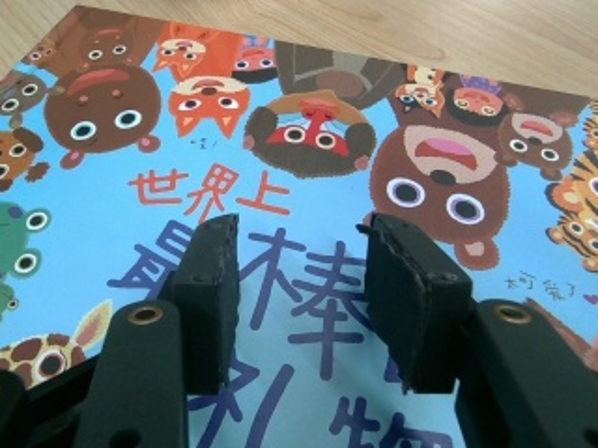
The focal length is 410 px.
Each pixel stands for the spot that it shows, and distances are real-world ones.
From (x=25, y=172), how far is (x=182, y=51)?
0.253 ft

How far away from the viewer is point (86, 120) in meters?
0.14

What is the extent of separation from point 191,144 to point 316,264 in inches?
2.38

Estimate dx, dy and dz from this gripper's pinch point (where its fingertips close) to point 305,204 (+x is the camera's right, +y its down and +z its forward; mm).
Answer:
(1, -12, 13)

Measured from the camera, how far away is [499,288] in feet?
0.38

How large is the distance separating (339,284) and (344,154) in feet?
0.15

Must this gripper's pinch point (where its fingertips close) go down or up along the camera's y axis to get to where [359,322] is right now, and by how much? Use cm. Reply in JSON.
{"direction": "down", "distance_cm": 1.9}

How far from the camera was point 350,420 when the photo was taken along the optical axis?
3.72 inches

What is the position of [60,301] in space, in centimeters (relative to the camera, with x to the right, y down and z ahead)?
(-6.4, 2.1, 10.5)

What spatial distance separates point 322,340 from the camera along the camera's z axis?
10.4 centimetres

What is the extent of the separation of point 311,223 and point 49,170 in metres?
0.09

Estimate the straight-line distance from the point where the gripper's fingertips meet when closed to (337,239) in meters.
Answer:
0.01

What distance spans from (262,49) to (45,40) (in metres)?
0.09

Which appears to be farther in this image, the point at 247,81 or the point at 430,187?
the point at 247,81

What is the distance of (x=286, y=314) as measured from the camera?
0.351 ft

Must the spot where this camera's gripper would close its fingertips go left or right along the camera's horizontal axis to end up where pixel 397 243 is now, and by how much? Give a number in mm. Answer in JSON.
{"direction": "right", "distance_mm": 19}

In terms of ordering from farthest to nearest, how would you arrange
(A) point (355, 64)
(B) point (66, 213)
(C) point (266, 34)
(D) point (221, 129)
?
(C) point (266, 34) → (A) point (355, 64) → (D) point (221, 129) → (B) point (66, 213)

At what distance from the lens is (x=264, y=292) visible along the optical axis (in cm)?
11.0

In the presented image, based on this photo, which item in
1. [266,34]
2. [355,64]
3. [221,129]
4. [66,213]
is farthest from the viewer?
[266,34]

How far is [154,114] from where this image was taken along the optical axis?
0.469ft

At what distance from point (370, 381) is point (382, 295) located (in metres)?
0.03

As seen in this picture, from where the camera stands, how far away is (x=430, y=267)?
0.236 ft

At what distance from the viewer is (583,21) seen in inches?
8.76

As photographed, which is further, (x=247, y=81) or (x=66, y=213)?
(x=247, y=81)

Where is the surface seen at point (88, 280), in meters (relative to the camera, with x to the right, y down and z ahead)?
(-0.058, 0.016, 0.108)

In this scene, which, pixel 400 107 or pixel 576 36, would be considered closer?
pixel 400 107

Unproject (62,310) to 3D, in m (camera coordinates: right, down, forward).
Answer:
(-0.063, 0.023, 0.104)
